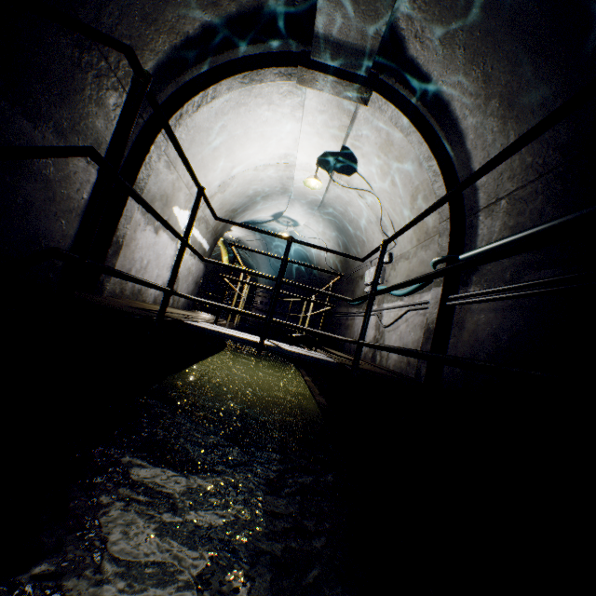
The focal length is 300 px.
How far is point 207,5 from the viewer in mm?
3193

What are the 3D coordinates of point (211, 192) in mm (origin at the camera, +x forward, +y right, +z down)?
(6527, -1887, -2315)

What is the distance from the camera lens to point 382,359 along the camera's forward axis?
5824 mm

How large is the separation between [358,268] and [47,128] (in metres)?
7.44

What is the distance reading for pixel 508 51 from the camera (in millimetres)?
2842

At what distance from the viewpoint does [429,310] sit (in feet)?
13.3

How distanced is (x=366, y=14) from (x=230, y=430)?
188 inches

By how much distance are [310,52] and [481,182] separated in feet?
9.26

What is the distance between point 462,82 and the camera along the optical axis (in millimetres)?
3389

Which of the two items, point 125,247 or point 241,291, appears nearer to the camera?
point 125,247

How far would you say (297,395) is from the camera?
17.7ft

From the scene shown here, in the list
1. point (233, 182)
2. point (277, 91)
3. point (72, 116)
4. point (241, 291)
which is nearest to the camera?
point (72, 116)

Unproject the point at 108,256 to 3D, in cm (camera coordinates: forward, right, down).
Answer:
(362, -230, -50)

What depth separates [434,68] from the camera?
353 centimetres

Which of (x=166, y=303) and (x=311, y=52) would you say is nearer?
(x=166, y=303)

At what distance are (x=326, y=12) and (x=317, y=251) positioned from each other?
7.93 meters

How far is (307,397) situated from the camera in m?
5.28

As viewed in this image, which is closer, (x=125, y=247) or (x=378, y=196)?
(x=125, y=247)

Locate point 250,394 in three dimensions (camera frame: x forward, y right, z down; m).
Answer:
(4.93, -0.79, 1.59)

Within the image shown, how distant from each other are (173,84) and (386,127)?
3.13 meters

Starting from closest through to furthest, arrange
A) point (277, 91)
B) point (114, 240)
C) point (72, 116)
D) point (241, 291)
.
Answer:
point (72, 116), point (114, 240), point (277, 91), point (241, 291)

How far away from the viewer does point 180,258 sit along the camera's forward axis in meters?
2.65

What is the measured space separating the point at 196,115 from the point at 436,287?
4.27 metres
